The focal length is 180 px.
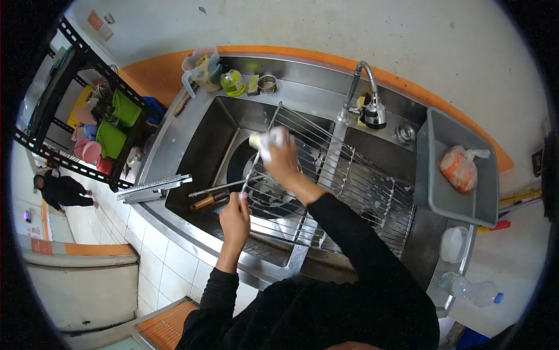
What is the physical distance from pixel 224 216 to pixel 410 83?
68.2cm

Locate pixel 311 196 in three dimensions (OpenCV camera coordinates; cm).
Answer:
(6.3, 4.5, 38.8)

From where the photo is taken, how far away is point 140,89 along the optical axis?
1052 millimetres

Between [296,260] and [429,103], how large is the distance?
691mm

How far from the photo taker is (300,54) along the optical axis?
0.505m

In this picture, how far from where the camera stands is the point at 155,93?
3.721ft

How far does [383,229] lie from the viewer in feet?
2.039

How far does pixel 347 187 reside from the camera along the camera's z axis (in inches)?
20.89

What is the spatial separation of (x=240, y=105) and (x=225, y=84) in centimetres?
22.8

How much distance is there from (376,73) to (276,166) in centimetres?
45.8

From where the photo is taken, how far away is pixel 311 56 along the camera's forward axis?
49.9 centimetres

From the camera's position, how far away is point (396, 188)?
2.201ft

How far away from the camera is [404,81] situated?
0.428 m

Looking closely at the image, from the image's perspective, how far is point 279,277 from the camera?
0.479m

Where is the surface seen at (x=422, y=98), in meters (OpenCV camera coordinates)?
(0.491, -0.275, 0.439)

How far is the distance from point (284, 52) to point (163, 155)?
630mm

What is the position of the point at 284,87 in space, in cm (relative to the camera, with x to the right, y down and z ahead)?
(0.4, -34.8, 64.2)

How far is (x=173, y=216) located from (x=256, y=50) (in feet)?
2.212
